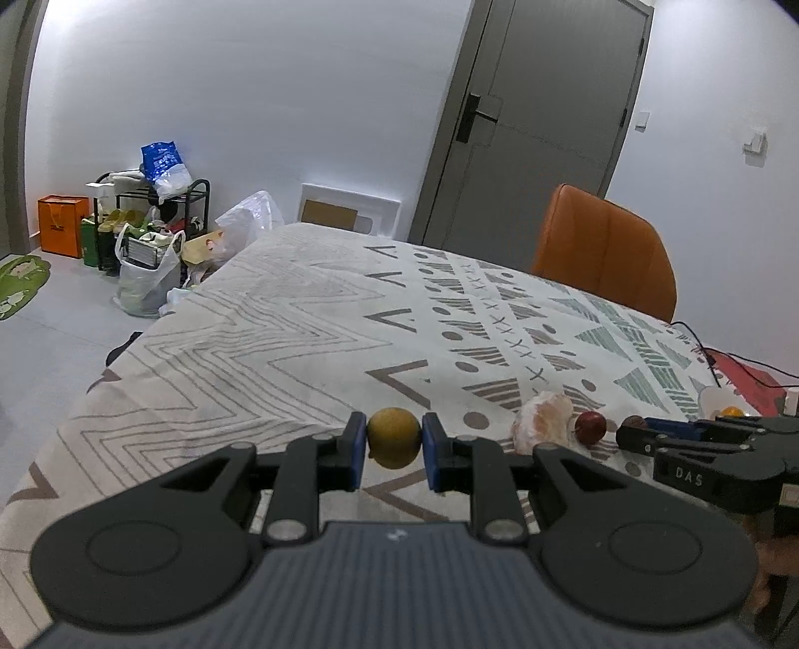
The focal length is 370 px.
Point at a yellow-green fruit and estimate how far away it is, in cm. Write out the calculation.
Location: (392, 429)
Edges: (394, 408), (394, 469)
Span in pixels = 469 − 408 = 61 px
Physical span ≈ 2.3 cm
Depth = focal length × physical span ÷ span in pixels = 370 × 2.3 ÷ 61 = 14.0 cm
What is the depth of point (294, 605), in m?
0.041
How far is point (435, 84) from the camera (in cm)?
134.5
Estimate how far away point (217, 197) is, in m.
1.581
